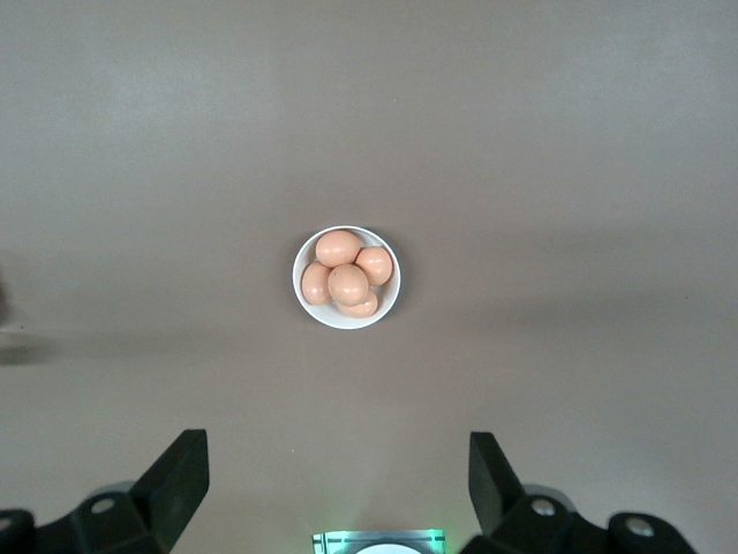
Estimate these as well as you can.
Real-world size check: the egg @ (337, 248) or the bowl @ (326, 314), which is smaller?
The egg

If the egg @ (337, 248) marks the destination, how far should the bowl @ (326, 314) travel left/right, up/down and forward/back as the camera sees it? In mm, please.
Right: 15mm, up: 73mm, back: 34mm

